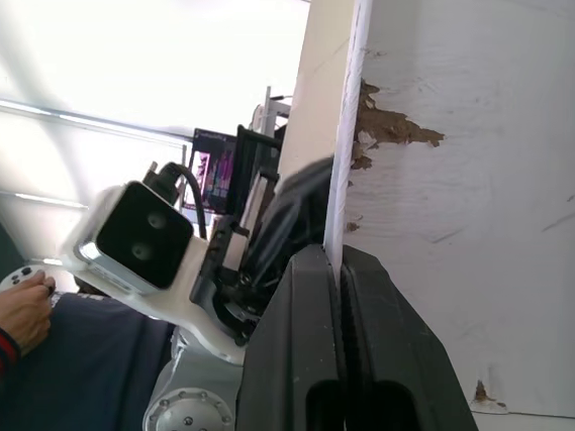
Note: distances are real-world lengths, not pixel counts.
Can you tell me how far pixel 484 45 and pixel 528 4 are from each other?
0.031 meters

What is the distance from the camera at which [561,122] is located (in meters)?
0.148

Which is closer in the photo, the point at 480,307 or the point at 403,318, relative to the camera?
the point at 403,318

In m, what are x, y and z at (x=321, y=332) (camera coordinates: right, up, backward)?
(0.005, -0.019, -0.063)

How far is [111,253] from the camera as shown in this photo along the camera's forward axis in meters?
0.172

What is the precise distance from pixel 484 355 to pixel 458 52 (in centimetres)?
10.8

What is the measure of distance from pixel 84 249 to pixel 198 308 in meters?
0.058

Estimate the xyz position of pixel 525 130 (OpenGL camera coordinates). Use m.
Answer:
(0.087, 0.031, -0.144)

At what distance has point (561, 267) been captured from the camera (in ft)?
0.448

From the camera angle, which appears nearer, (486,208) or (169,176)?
(486,208)

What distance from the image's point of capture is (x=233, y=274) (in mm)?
185

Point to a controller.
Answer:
[16,277]

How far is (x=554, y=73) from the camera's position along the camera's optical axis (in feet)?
0.495

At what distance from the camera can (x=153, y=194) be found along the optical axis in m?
0.195

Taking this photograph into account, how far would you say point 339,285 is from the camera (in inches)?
3.10

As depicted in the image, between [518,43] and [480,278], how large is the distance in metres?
0.092

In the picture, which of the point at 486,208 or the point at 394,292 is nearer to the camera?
the point at 394,292

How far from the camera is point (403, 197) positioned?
5.17 inches
